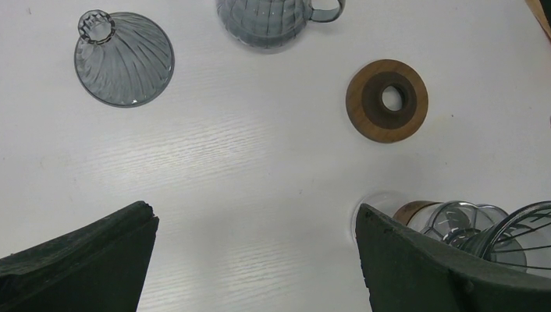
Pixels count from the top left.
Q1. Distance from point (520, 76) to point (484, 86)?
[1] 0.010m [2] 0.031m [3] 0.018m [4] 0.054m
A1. 4

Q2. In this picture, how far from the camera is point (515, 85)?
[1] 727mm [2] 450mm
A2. 2

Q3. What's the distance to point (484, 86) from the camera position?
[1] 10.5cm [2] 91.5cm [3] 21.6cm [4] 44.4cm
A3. 4

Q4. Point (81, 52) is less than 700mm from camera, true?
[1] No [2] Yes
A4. 2

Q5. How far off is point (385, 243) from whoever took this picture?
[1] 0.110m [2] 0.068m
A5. 1

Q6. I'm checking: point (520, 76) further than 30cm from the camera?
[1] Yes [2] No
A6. 1

